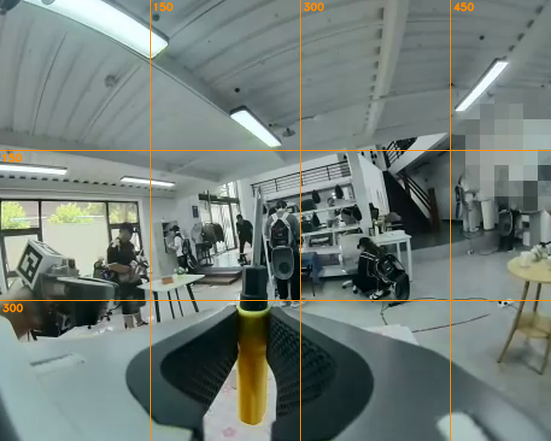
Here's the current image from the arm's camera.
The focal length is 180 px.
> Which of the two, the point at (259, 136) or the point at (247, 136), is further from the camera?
The point at (247, 136) is the farther one.
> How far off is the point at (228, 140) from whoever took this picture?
3.00 m, roughly.
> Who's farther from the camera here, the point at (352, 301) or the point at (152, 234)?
The point at (152, 234) is further.
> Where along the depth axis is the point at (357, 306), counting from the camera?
2.29 m, roughly.
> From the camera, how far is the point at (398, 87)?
Maybe 2.02 m.
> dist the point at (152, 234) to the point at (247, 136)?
3.83 m
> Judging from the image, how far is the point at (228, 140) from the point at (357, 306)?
Best guess: 3.32 m.
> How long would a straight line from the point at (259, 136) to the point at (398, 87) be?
That's roughly 2.12 m.
